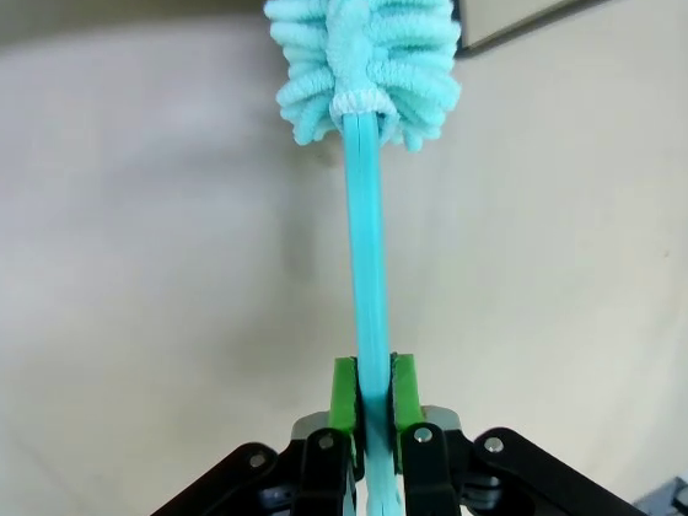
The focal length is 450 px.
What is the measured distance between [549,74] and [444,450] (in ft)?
0.784

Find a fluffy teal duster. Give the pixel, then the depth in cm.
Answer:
(364, 39), 13.2 cm

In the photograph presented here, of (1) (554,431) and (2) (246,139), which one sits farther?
(1) (554,431)

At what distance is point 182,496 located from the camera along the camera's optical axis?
0.095 metres

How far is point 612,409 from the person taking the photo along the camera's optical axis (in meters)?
0.312

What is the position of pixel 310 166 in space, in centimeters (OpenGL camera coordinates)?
(-1.7, 4.6, -22.1)

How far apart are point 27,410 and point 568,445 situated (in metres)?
0.385

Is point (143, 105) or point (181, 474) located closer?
point (143, 105)

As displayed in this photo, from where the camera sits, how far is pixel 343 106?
136 millimetres

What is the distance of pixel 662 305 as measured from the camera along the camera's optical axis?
305 mm

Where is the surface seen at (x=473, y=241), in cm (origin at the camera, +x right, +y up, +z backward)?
(7.5, 0.9, -25.0)

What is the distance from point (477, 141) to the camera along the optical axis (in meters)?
0.239

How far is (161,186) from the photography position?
8.09 inches

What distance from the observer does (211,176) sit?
211 millimetres

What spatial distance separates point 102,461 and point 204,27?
25.2 centimetres

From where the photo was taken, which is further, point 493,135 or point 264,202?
point 493,135

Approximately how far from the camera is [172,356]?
0.222 meters

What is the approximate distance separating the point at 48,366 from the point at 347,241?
0.183 metres
